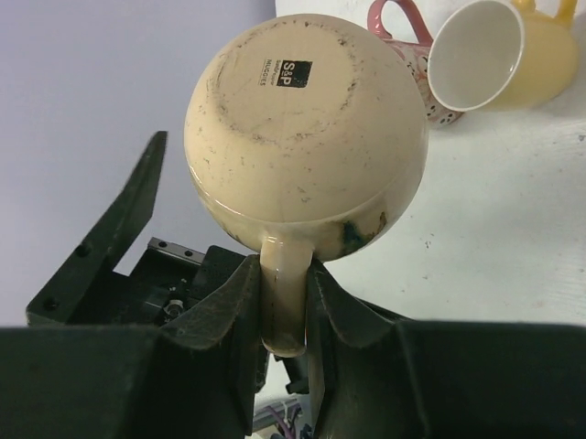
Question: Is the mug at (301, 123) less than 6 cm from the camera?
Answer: No

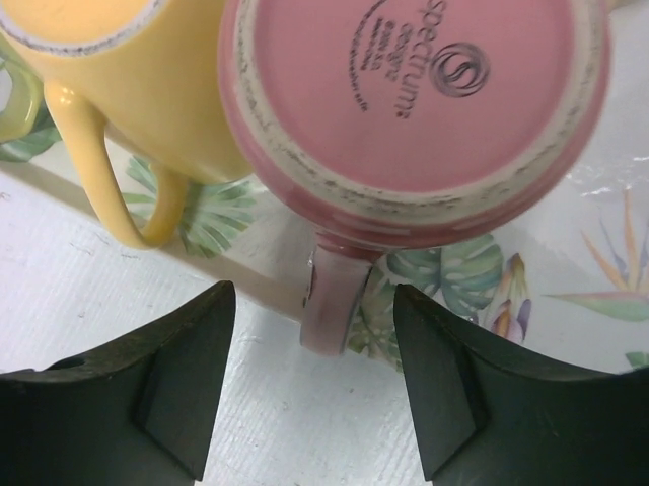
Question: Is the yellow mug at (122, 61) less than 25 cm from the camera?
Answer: Yes

